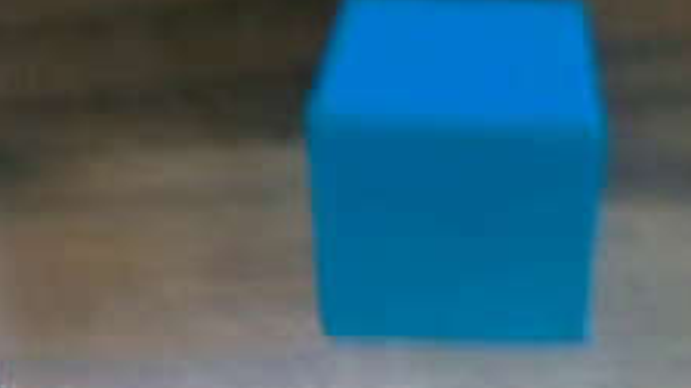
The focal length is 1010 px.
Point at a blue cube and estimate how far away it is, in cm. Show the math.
Position in the image: (458, 158)
Edges: (308, 162), (604, 170)
Size in pixels = √((604 − 308)² + (170 − 162)²) = 296 px
Real size ≈ 2.6 cm
Distance = focal length × real size / size in pixels = 1010 × 2.6 / 296 = 8.9 cm
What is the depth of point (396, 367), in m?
0.132
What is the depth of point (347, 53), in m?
0.097
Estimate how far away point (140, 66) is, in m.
0.113
